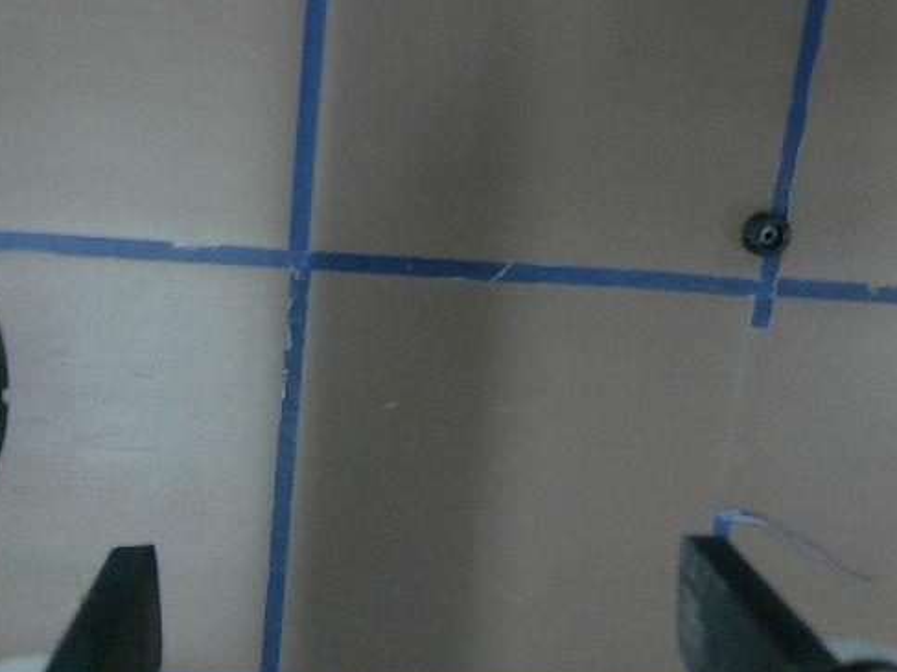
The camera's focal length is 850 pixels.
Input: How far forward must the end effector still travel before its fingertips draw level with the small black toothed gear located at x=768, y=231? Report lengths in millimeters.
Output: 248 mm
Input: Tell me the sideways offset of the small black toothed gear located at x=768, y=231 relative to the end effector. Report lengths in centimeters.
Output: 19 cm to the right
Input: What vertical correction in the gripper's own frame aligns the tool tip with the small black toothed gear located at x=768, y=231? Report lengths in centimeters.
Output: 4 cm up
